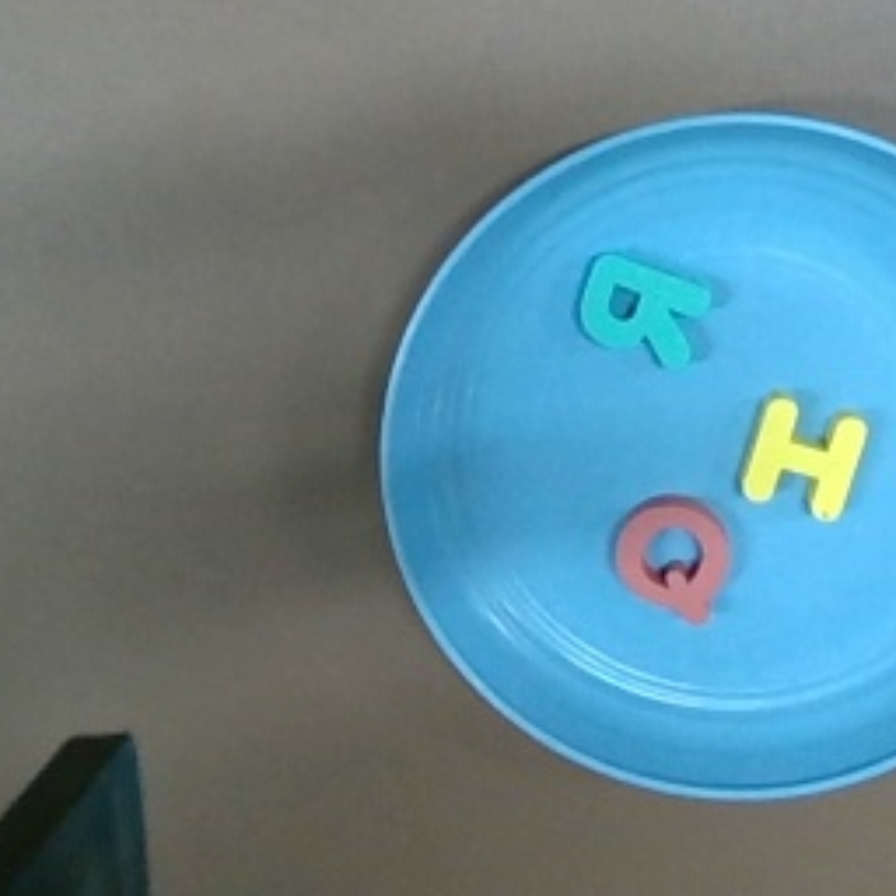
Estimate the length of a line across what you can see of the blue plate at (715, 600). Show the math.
Actual size ≈ 19.5 cm
Edge pixels: (742, 117), (742, 796)
Size in the image = 796 - 117 = 679 px
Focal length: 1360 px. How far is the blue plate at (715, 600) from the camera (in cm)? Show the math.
Depth = focal length × actual size / size in the image = 1360 × 19.5 / 679 = 39.1 cm
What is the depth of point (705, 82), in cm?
37.5
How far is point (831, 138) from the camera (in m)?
0.354
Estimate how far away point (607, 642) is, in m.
0.396
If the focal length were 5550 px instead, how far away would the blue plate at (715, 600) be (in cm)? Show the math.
Depth = focal length × actual size / size in the image = 5550 × 19.5 / 679 = 159.4 cm
